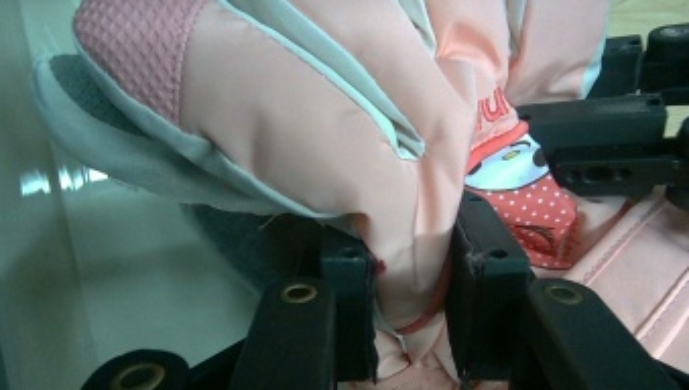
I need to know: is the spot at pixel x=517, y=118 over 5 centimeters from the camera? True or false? True.
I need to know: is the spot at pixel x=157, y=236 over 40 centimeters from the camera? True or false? False.
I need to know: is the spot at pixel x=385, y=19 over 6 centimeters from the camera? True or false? True.
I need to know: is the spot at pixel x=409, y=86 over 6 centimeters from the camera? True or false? True.
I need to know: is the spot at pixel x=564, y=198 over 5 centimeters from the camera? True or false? True.
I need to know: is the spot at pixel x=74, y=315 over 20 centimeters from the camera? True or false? False.
